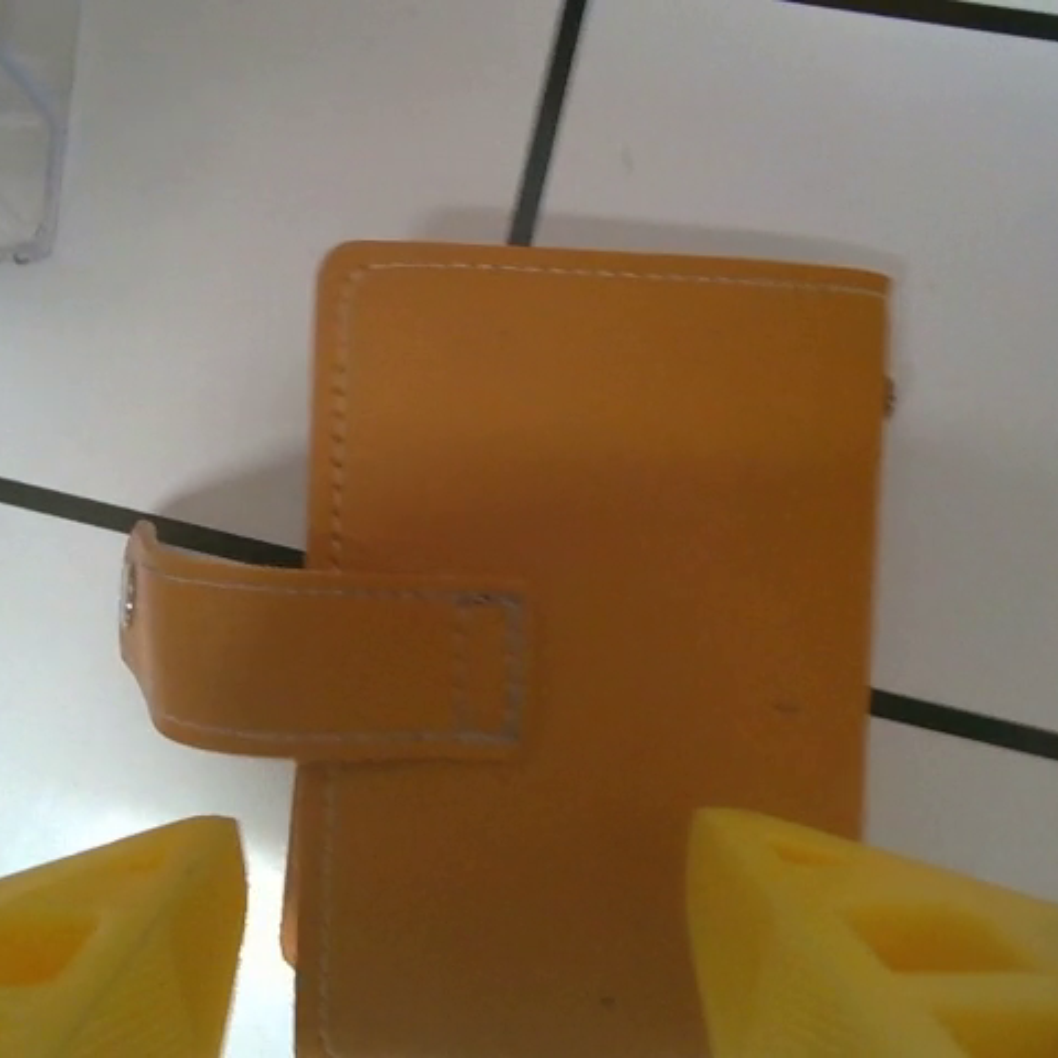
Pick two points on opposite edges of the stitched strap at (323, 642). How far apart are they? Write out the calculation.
Actual span ≈ 2.2 cm
Endpoints: (303, 759), (335, 574)
Apparent span = √((335 - 303)² + (759 - 574)²) = 188 px
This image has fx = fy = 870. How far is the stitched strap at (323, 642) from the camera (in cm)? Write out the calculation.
Distance = focal length × actual span / apparent span = 870 × 2.2 / 188 = 10.2 cm
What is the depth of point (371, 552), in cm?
10.5
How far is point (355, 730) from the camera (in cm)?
10.1
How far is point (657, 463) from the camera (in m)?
0.108
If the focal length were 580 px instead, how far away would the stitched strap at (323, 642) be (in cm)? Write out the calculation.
Distance = focal length × actual span / apparent span = 580 × 2.2 / 188 = 6.8 cm
